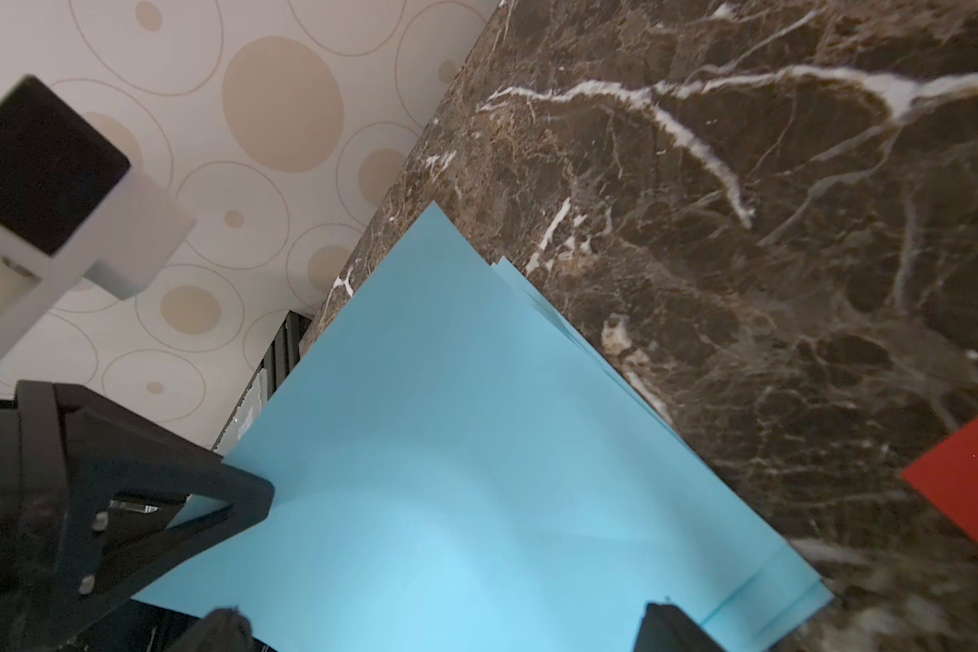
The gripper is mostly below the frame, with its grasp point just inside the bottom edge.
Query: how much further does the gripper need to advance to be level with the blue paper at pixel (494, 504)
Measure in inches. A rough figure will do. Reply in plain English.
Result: Approx. 4in.
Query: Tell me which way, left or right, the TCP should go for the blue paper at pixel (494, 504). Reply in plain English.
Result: The blue paper at pixel (494, 504)? right.
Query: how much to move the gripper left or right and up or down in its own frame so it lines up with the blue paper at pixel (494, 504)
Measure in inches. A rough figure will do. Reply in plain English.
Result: Move the gripper 1in right and 2in down.
